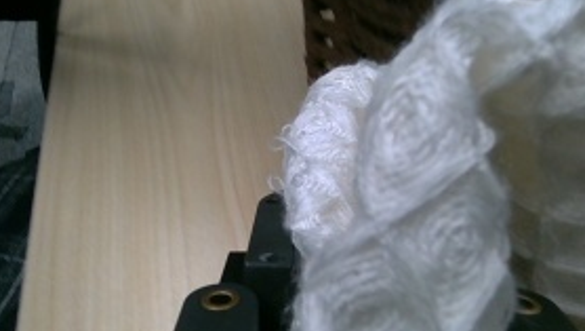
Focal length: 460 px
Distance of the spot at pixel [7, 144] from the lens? The camera is 109.9 cm from the spot at pixel [7, 144].
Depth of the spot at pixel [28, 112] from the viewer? About 116.1 cm from the camera.
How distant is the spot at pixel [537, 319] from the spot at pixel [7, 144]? That's roughly 125.7 cm.
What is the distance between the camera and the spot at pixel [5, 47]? That's 133.7 cm.
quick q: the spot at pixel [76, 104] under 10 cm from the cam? No
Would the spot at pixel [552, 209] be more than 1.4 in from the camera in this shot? Yes
